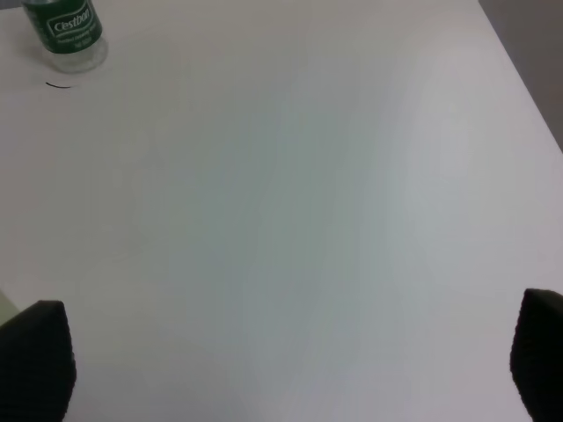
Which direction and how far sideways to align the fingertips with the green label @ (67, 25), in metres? Left: 0.171 meters
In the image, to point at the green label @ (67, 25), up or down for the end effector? Up
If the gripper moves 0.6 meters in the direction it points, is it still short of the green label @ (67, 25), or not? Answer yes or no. No
